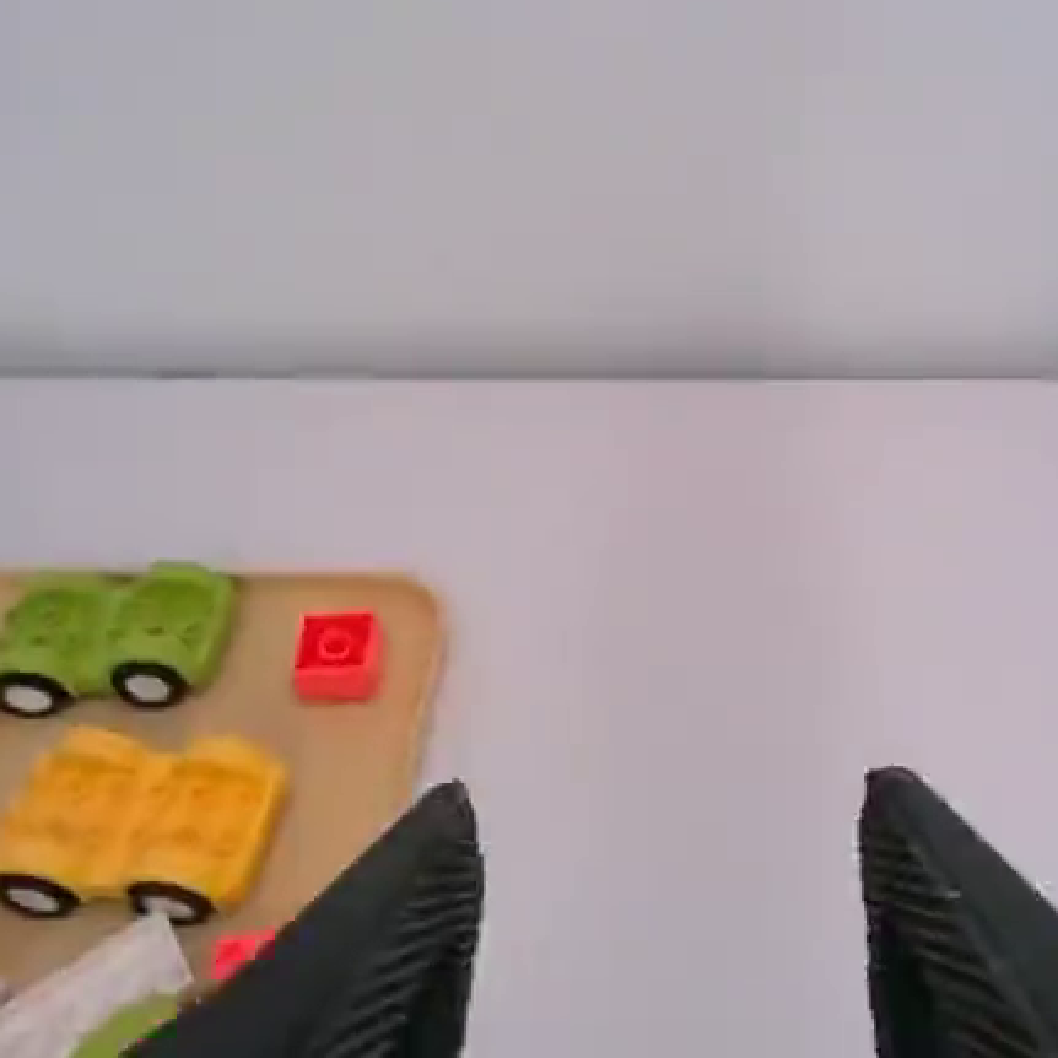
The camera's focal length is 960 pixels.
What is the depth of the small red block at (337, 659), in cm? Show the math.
Actual size ≈ 3.8 cm
Edge pixels: (337, 614), (337, 700)
Size in pixels = 700 - 614 = 86 px
Distance from the camera = focal length · actual size / size in pixels = 960 · 3.8 / 86 = 42.4 cm
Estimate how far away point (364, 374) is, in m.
0.607
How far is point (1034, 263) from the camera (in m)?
0.548
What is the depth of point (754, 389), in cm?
56.4
